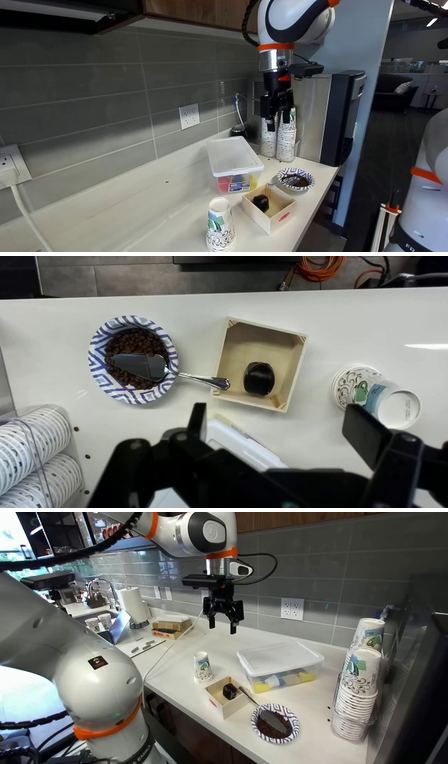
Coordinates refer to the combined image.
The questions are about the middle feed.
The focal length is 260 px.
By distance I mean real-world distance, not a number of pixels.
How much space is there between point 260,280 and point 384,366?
919mm

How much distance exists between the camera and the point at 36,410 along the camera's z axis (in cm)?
47.6

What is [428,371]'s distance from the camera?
18.68 inches

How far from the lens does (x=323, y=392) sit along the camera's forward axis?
486 mm

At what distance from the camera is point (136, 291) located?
125.6cm

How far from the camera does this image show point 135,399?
1.479 feet

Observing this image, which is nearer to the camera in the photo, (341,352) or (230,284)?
(341,352)

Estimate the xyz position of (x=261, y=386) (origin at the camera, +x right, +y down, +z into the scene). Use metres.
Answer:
(0.062, 0.005, 0.432)

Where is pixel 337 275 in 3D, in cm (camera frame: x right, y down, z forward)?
(56.5, -54.1, 129.0)

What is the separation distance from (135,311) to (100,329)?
67 millimetres

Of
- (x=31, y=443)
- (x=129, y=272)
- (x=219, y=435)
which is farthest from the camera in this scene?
(x=129, y=272)

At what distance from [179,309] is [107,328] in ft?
0.403

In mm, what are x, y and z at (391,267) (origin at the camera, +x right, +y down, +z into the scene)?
(840, -581, 1298)

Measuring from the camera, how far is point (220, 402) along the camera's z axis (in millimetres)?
491

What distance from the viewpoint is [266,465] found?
0.381 meters

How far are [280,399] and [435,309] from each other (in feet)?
1.021

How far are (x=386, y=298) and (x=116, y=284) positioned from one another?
3.889 feet

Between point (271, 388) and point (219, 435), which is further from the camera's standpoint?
point (271, 388)

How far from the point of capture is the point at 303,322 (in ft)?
1.488

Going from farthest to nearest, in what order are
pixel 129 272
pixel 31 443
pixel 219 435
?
pixel 129 272, pixel 31 443, pixel 219 435

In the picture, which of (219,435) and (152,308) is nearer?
(219,435)

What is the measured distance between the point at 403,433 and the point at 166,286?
50.77 inches

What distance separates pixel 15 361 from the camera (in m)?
0.472
